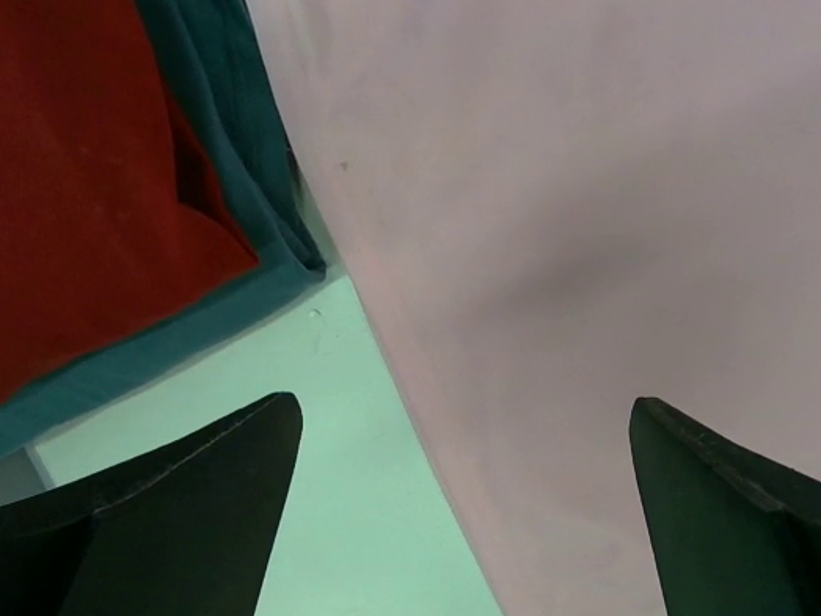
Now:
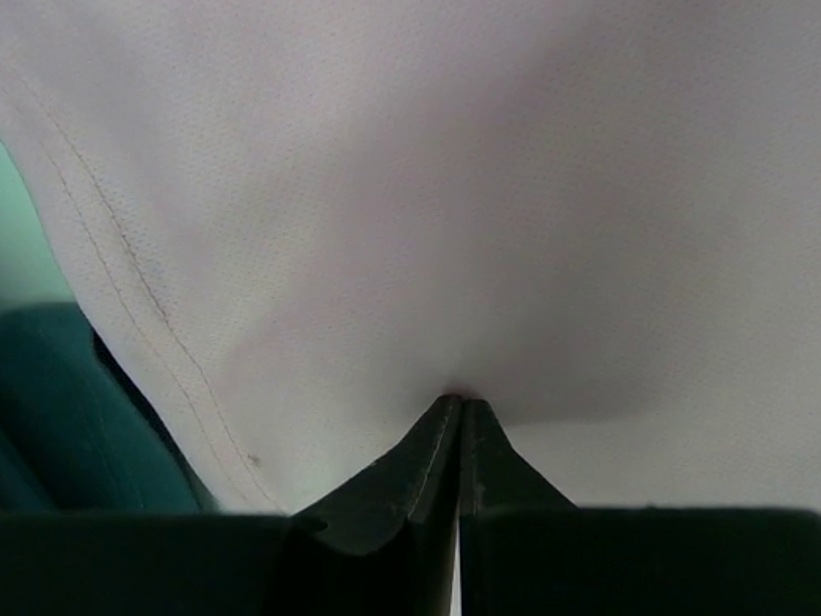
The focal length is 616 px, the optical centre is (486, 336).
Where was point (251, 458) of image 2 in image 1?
[320, 62]
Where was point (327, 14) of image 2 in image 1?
out of view
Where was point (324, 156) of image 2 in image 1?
out of view
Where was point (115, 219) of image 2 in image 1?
out of view
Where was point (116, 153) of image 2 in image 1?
out of view
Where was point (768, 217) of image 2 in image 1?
out of view
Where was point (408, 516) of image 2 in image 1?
on the gripper
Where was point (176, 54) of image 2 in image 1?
out of view
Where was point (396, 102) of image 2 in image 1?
out of view
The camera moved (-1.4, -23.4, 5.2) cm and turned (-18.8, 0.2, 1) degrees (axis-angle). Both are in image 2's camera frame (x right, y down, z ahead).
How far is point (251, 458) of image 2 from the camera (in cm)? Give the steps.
Match in image 1: (320, 62)
Lens distortion: small
With the camera's turn undone = (320, 62) rotated by (18.8, -0.2, -1) degrees = (269, -230)
Disparity in y = -230 - 458 = -688 px
Pixels from centre = -230 - 336 = -566 px
Depth = (focal length · move down - pixels from centre · move ahead) / disparity = (616 · (-23.4) - (-566) · 5.2) / (-688) = (-14414.4 - (-2943.2)) / (-688) = -11471.2 / (-688) = 16.7 cm
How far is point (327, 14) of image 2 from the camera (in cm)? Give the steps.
Match in image 1: out of view, so can't triangulate
Depth ≈ 10.8 cm
